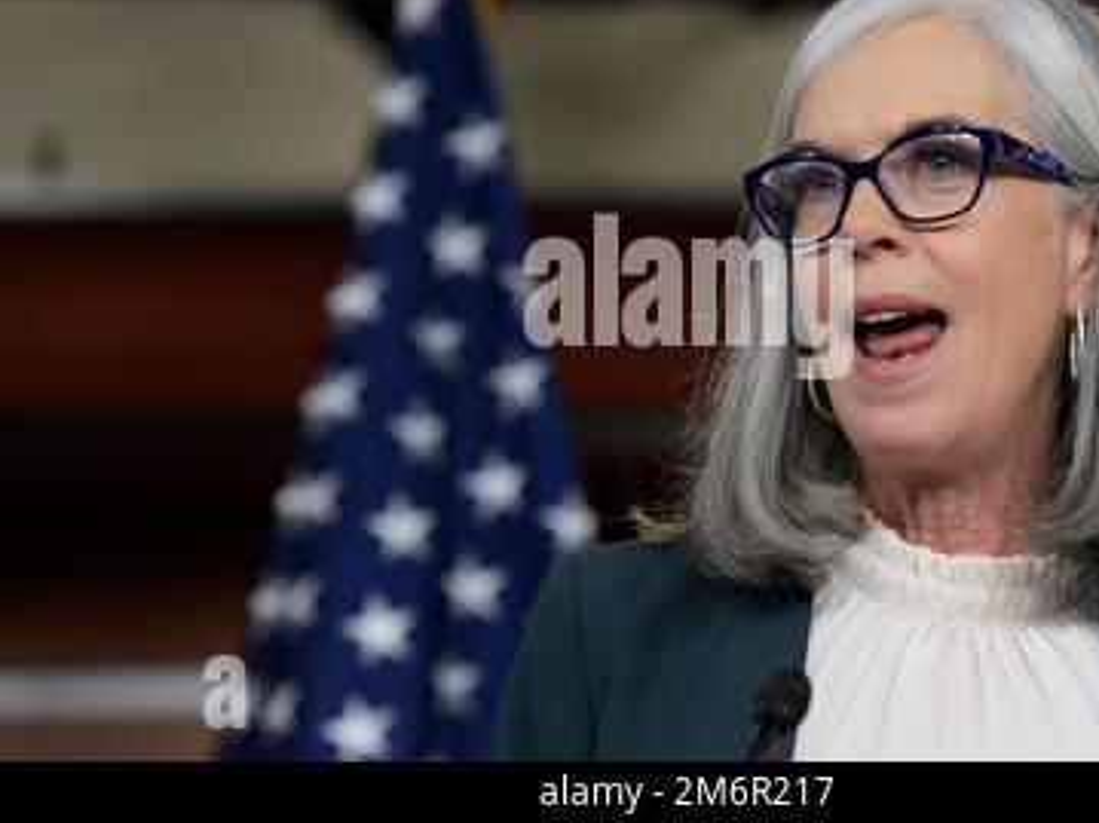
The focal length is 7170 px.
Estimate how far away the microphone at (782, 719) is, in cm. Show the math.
Edge pixels: (783, 668), (765, 757)
Physical span across the view ≈ 3.7 cm
Span in pixels = √((783 - 765)² + (757 - 668)²) = 91 px
Depth = focal length · physical span / span in pixels = 7170 · 3.7 / 91 = 291.5 cm
